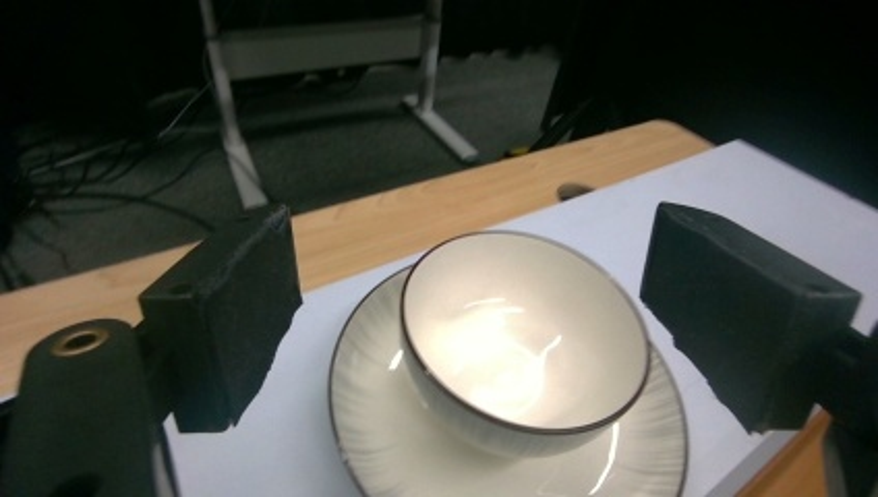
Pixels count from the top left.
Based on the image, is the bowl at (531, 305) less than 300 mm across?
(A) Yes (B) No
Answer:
A
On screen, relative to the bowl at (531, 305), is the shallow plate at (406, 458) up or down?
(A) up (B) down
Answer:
B
